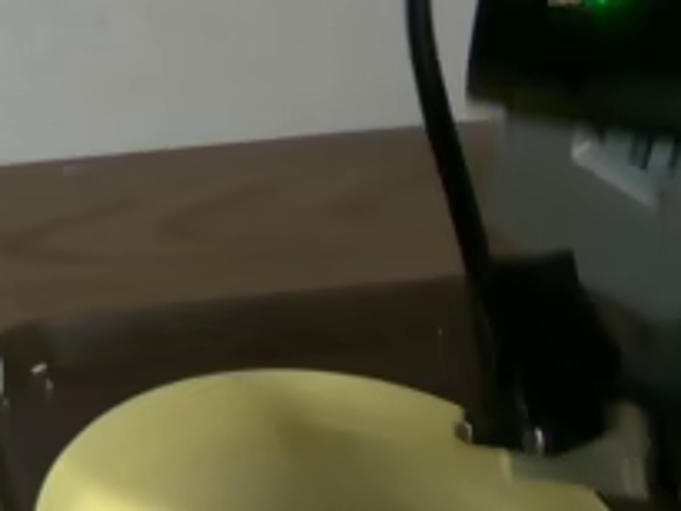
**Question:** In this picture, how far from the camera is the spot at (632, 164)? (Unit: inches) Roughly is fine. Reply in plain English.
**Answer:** The spot at (632, 164) appears at a camera distance of 21 in.

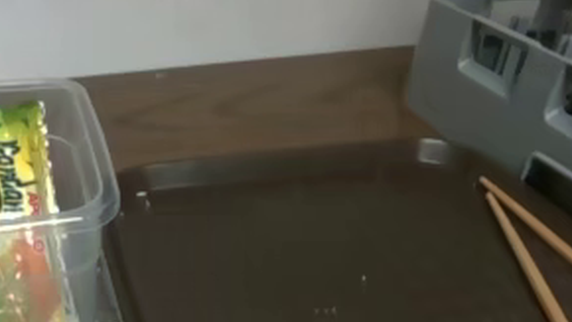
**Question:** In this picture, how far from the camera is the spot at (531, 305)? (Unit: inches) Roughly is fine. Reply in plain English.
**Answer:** The spot at (531, 305) appears at a camera distance of 15 in.

